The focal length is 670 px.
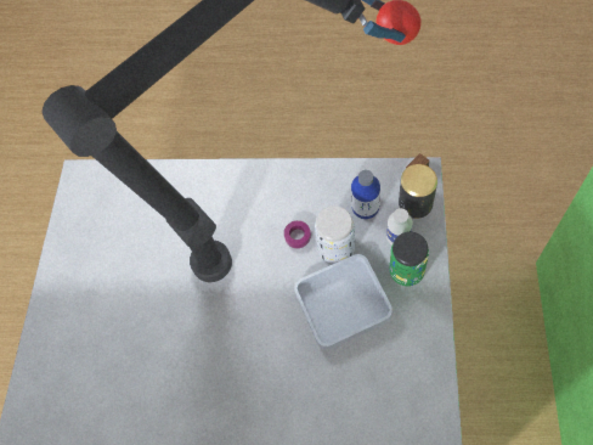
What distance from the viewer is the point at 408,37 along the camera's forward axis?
1194mm

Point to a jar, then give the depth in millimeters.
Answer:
[334, 234], 1278 millimeters

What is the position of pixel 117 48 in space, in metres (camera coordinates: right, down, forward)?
(-0.670, -0.654, 2.537)

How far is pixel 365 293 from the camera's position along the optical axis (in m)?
1.348

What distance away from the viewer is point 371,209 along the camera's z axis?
1383mm

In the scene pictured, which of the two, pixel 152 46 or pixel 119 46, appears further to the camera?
pixel 119 46

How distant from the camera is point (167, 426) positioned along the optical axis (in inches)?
50.40

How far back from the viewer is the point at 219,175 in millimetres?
1498

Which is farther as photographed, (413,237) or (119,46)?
(119,46)

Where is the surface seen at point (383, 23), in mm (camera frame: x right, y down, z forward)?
(157, -361, 1189)

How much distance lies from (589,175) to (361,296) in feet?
2.078

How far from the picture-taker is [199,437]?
1.266 metres

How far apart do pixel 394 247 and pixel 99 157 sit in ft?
1.912

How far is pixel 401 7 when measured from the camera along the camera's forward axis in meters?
1.175

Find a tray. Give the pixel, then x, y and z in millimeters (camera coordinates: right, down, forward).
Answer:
[343, 302], at (94, 157, 1344)

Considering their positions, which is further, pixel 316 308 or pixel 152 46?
pixel 316 308

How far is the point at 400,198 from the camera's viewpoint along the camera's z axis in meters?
1.382

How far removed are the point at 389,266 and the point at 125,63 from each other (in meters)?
0.692

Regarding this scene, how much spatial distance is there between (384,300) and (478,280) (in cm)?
79.5
